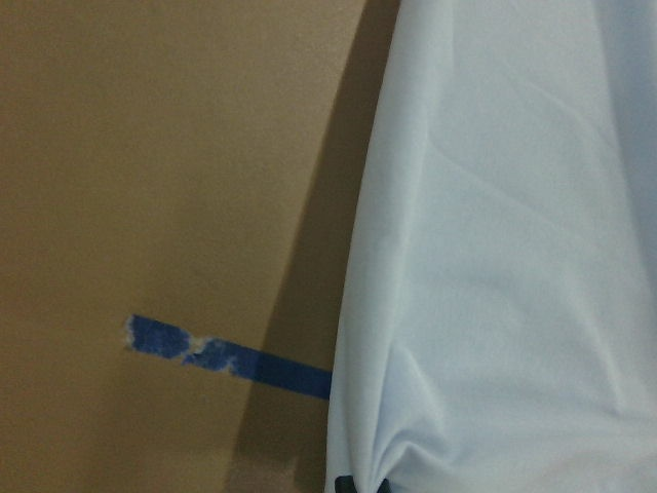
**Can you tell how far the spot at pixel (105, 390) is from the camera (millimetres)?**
Approximately 141 mm.

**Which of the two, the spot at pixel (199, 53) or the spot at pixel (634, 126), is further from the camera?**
That would be the spot at pixel (634, 126).

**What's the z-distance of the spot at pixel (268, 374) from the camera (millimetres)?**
Roughly 167 mm from the viewpoint.

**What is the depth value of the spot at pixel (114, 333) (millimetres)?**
142 mm from the camera.

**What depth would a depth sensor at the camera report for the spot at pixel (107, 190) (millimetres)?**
Estimated at 140 mm.

